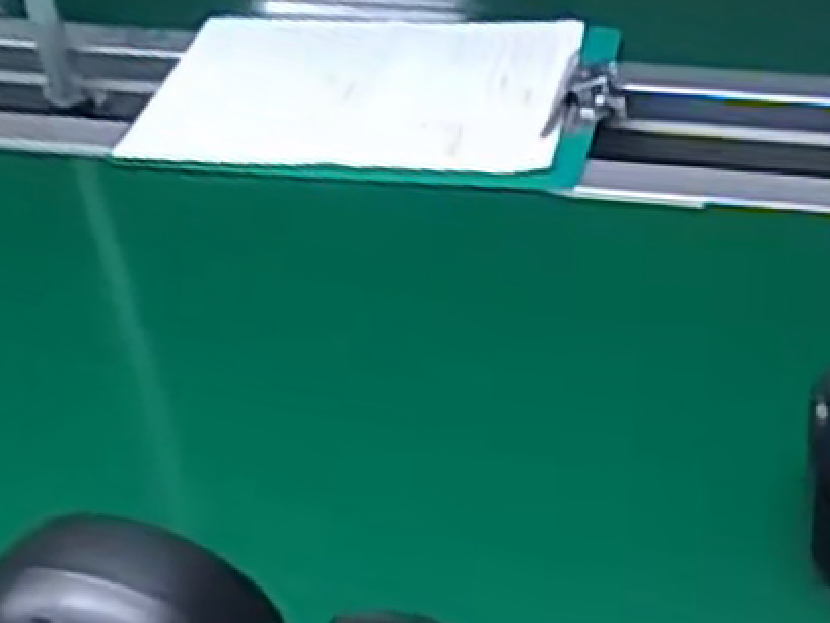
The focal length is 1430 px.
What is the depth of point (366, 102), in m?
0.98
